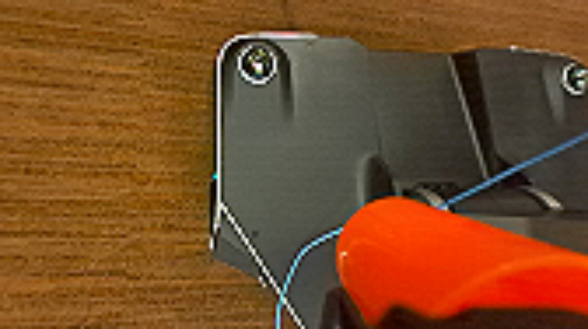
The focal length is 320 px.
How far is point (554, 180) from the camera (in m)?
0.500
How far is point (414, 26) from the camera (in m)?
0.690
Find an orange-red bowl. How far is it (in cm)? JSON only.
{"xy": [456, 257], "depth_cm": 10.7}
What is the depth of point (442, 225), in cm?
13.2
